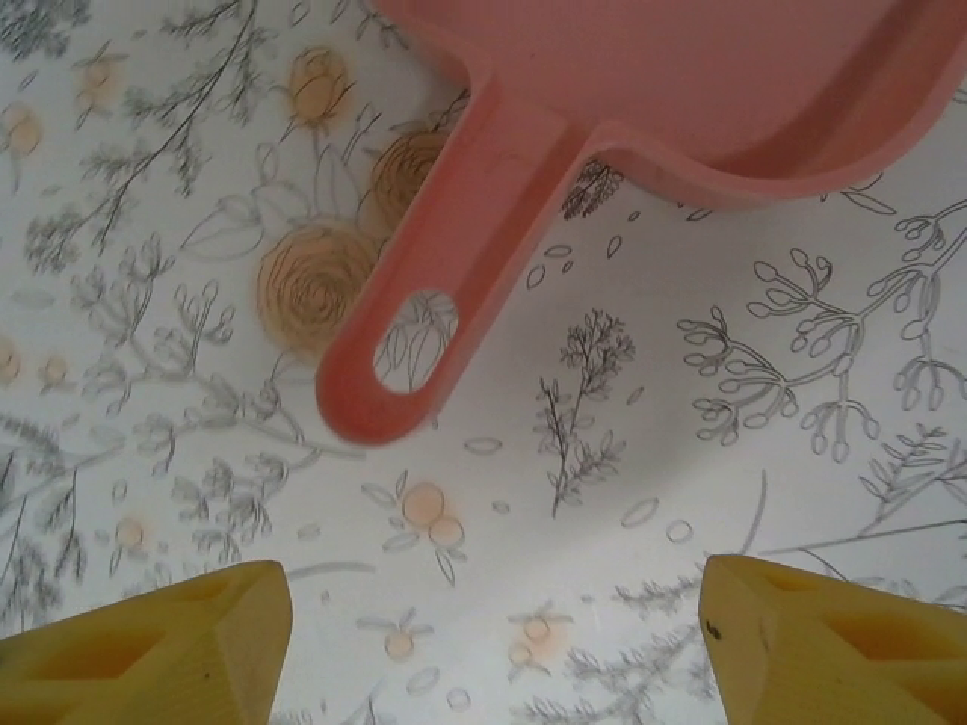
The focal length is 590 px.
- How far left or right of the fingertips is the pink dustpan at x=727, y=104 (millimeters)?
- About 58 millimeters to the right.
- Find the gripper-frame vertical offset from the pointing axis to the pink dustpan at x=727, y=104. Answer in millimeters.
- The gripper should go 68 millimeters up.
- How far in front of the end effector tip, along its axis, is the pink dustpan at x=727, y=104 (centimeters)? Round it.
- Approximately 9 centimeters.
